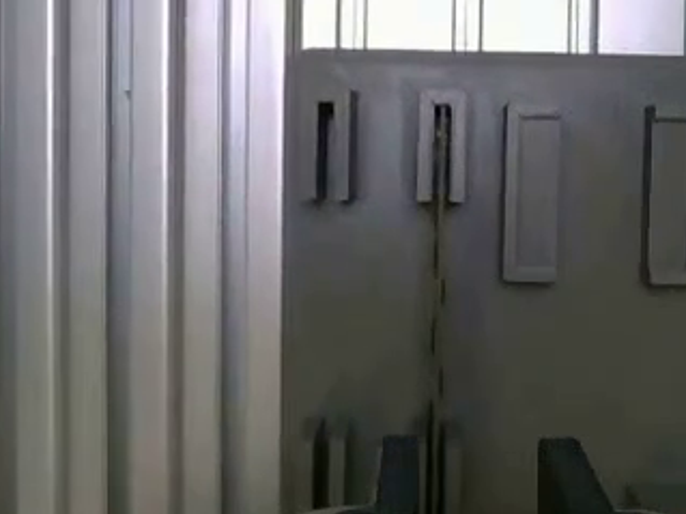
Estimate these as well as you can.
**How far does the point at x=433, y=500 lie from the point of view of this shot?**
That's 27.2 centimetres.

**Distance from camera to the point at x=506, y=276: does it exceed 20 centimetres? (yes/no)**
Yes.

**In this picture, how far from the camera is the point at x=515, y=315?**
The point at x=515, y=315 sits about 28.2 centimetres away.

**The point at x=433, y=500 is how far from the point at x=678, y=194?**
Somewhere around 12.6 centimetres.

**Estimate the camera's range to the point at x=179, y=61.**
Estimated at 29.4 centimetres.

**How far is the point at x=678, y=194 from me, looking through this camera?**
About 26.7 centimetres from the camera.

**is the camera less than 70 centimetres away from the point at x=31, y=143
(yes/no)**
Yes.

